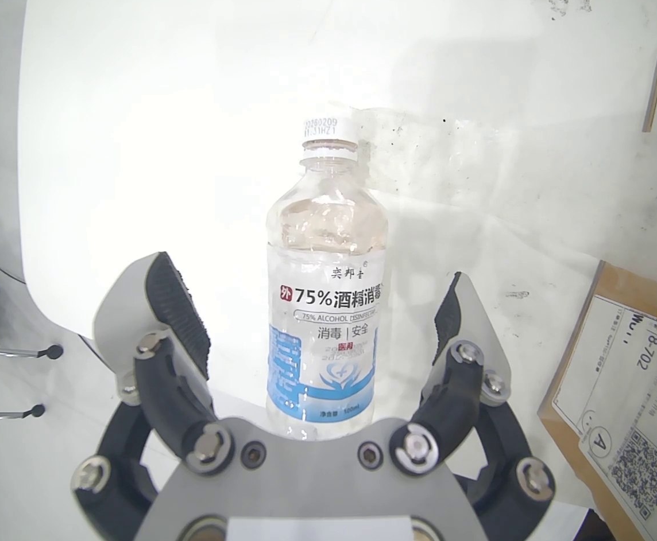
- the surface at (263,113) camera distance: 17.1 centimeters.
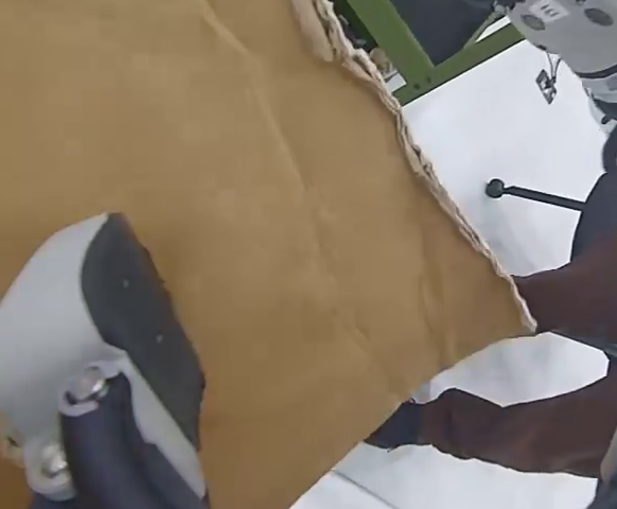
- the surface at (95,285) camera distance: 9.9 centimeters.
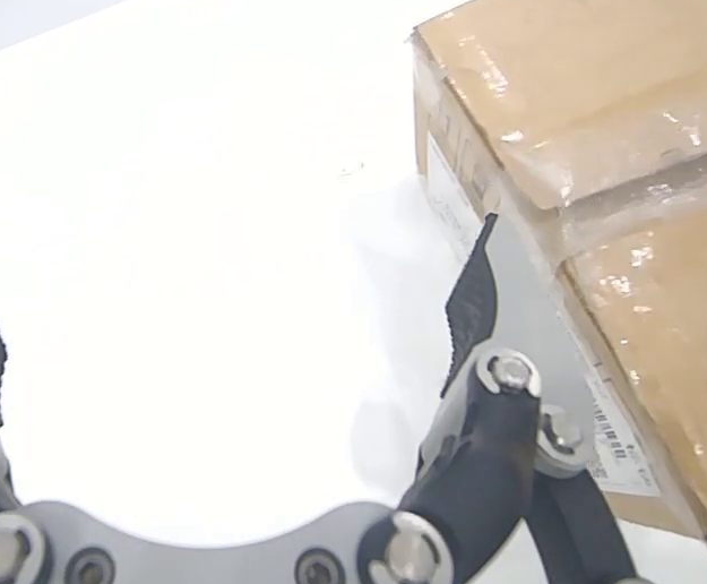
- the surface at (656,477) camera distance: 22.9 centimeters.
